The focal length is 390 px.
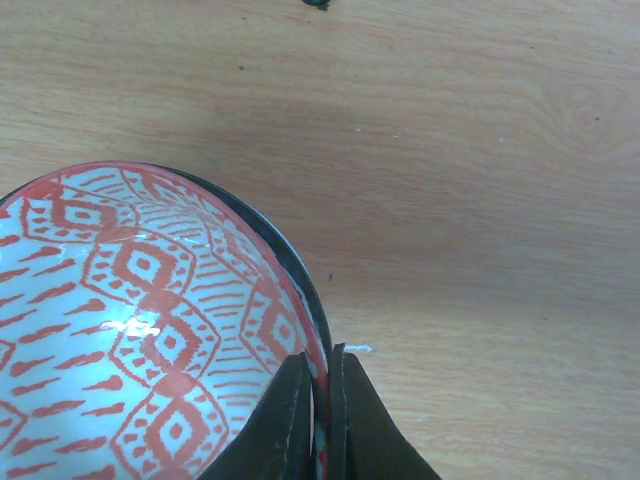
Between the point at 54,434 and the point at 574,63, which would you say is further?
the point at 574,63

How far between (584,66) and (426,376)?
187 millimetres

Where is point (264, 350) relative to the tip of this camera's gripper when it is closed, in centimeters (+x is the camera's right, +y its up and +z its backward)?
(-1.7, -0.2, -2.9)

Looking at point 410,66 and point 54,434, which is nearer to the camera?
point 54,434

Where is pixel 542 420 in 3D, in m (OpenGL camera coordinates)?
(0.121, -0.098, -0.208)

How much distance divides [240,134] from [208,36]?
0.162 ft

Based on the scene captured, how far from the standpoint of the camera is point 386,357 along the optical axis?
198 millimetres

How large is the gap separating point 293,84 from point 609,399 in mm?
238

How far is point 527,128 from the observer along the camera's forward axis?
0.679ft

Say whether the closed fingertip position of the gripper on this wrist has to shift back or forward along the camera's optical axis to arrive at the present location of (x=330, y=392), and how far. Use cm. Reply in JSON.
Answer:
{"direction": "back", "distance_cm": 1.9}

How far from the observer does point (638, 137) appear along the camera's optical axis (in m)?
0.215

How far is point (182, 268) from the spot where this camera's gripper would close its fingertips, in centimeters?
5.9

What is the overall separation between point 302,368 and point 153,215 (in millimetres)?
70

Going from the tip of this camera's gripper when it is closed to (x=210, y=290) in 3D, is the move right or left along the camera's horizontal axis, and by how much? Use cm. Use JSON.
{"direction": "left", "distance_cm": 3.5}

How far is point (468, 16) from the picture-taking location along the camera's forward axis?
0.666ft

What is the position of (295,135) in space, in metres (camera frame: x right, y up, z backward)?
(-0.011, 0.050, -0.193)

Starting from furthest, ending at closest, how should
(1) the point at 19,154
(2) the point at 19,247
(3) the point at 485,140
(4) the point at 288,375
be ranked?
1. (3) the point at 485,140
2. (1) the point at 19,154
3. (2) the point at 19,247
4. (4) the point at 288,375

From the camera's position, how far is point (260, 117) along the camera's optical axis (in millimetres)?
191

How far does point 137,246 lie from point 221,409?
60 mm

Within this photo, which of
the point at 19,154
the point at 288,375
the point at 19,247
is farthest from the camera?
the point at 19,154

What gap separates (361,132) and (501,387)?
0.152 m

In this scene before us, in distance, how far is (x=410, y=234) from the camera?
19.9 cm

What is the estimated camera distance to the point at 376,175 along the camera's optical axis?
0.197m

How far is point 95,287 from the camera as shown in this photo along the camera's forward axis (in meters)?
0.127

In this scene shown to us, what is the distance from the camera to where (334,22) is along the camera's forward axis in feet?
0.639

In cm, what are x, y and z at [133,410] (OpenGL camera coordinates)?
(-6.1, -5.7, -12.9)

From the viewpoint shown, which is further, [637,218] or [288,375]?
[637,218]
